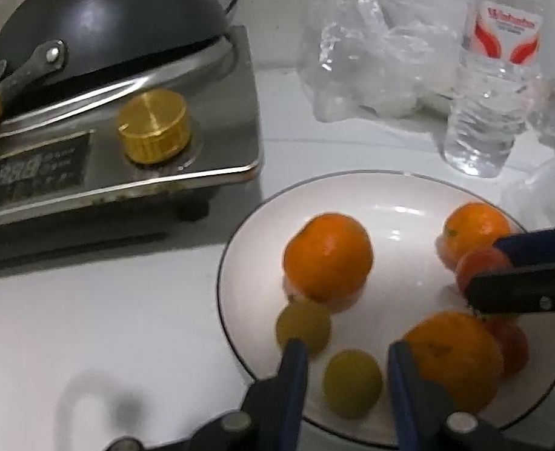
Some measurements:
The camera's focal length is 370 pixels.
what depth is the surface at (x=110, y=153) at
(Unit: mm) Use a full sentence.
The z-distance from the camera to the surface at (x=110, y=153) is 197 mm.
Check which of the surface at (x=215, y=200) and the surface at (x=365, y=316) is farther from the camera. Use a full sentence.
Between the surface at (x=365, y=316) and the surface at (x=215, y=200), the one that lies farther from the camera is the surface at (x=215, y=200).
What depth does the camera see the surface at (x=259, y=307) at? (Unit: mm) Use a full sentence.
In camera coordinates, the surface at (x=259, y=307) has a depth of 172 mm.
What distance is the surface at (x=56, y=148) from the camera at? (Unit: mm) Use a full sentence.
The camera sees the surface at (x=56, y=148) at a depth of 202 mm.
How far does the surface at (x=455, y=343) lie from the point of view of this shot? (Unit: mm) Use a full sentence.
From the viewpoint of this photo, the surface at (x=455, y=343) is 115 mm away.
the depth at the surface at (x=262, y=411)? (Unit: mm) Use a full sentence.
The distance from the camera to the surface at (x=262, y=411) is 83 mm.
